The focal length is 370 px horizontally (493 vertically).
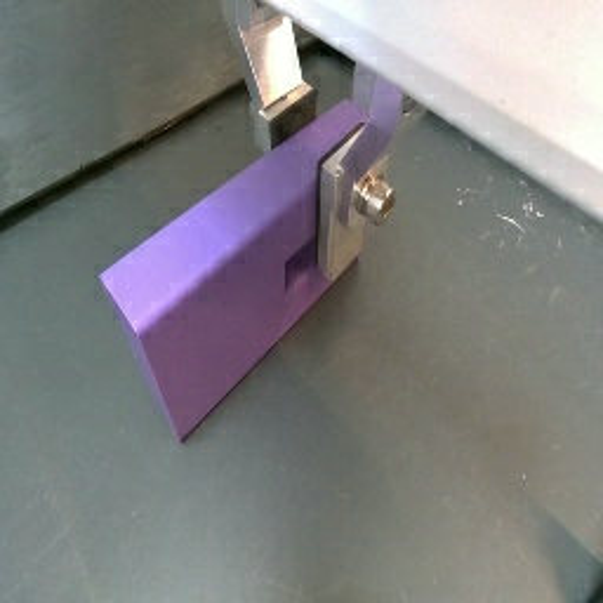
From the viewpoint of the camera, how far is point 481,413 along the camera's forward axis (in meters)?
0.134

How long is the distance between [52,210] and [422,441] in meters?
0.200

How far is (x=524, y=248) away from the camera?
177mm

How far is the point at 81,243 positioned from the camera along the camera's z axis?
0.597 ft

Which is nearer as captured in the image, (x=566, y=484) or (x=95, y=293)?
(x=566, y=484)

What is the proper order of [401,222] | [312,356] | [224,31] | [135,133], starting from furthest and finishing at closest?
1. [224,31]
2. [135,133]
3. [401,222]
4. [312,356]

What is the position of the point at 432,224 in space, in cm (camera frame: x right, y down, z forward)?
(7.0, -2.9, 18.5)

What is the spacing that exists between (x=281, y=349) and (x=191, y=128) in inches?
5.64

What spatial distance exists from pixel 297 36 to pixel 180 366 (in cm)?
22.7

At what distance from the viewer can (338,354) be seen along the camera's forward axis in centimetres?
14.8

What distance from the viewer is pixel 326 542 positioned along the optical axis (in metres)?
0.113

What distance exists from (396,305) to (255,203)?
0.073 meters

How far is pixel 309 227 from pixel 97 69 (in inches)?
5.98

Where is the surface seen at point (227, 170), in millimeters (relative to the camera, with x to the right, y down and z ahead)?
(-39, -56, 211)

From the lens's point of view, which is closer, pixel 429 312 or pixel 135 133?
pixel 429 312

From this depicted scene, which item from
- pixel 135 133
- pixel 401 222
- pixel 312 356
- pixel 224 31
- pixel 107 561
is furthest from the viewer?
pixel 224 31

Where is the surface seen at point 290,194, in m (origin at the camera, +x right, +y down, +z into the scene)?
(-0.001, -0.028, 0.126)

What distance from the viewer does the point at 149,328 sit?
10.2 centimetres

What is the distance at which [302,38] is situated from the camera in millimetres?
274

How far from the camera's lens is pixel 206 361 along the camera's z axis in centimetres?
12.9

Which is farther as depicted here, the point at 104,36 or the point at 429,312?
the point at 104,36

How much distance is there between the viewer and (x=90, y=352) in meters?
0.149

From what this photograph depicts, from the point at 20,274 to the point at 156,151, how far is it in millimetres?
89
